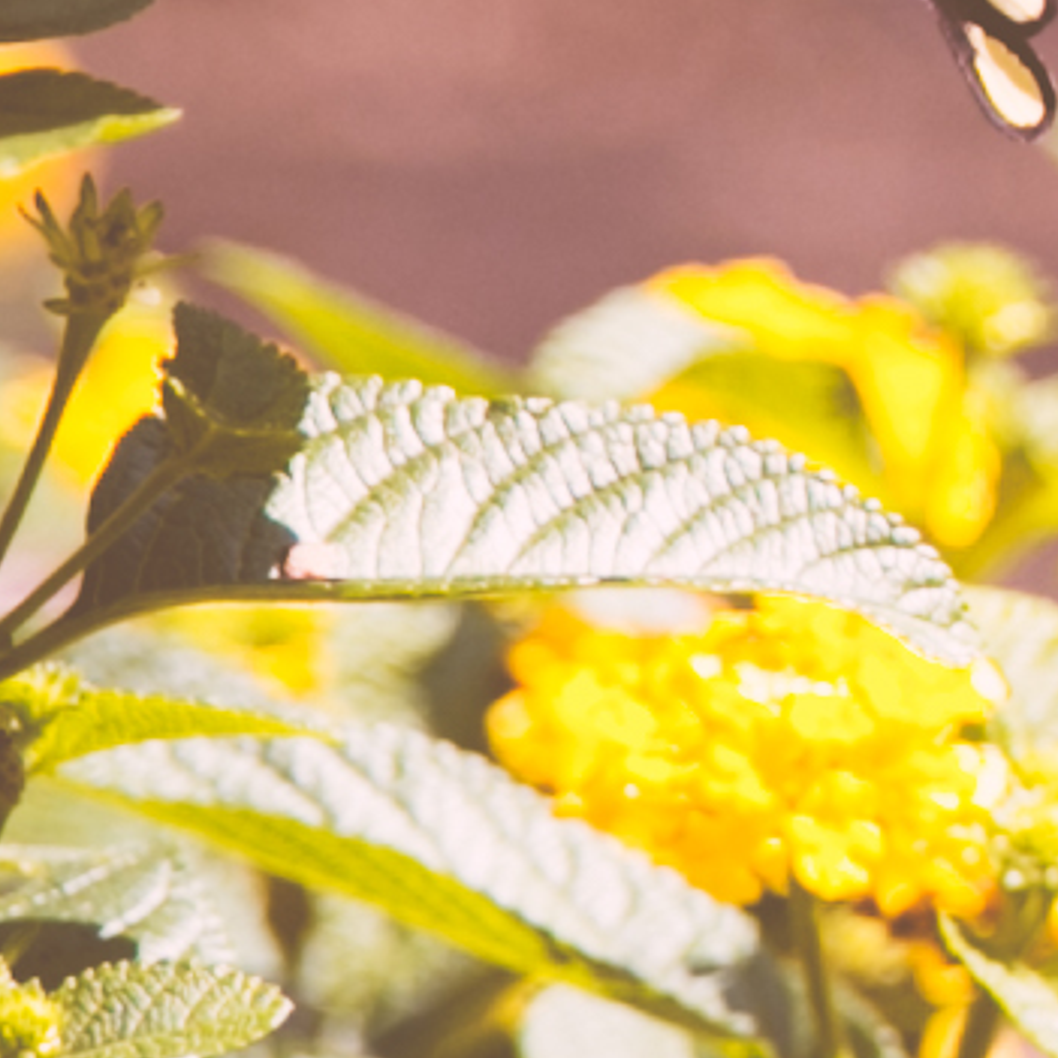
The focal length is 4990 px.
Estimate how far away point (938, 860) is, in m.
0.312
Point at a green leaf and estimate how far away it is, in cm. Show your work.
Position in the image: (453, 857)
Opposite edges: (85, 770), (739, 963)
Span in pixels = √((739 - 85)² + (963 - 770)²) = 682 px
Real span ≈ 4.5 cm
Depth = focal length × real span / span in pixels = 4990 × 4.5 / 682 = 32.9 cm
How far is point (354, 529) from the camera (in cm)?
29.0
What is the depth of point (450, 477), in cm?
29.3
